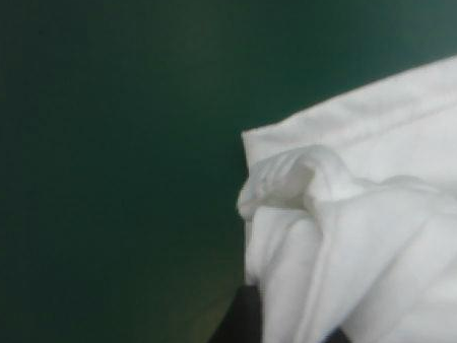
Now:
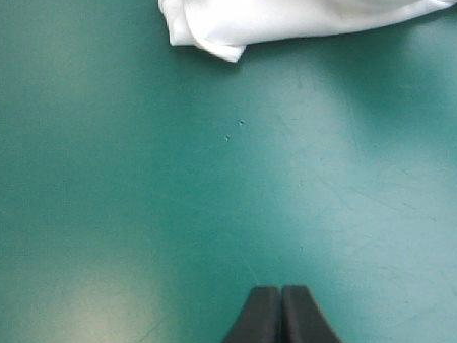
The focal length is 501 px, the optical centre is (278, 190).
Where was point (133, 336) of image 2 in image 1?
out of view
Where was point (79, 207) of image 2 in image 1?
out of view
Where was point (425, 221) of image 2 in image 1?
out of view
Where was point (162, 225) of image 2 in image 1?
out of view
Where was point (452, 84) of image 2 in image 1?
out of view
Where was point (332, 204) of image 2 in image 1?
out of view
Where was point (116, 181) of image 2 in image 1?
out of view
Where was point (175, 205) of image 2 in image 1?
out of view
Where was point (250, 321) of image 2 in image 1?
on the gripper
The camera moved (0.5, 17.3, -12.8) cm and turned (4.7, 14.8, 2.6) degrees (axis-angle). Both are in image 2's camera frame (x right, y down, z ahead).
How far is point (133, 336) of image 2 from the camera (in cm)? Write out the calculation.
In image 1: out of view, so can't triangulate
Depth ≈ 30.5 cm
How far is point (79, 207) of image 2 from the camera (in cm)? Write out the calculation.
In image 1: out of view, so can't triangulate
Depth ≈ 32.1 cm
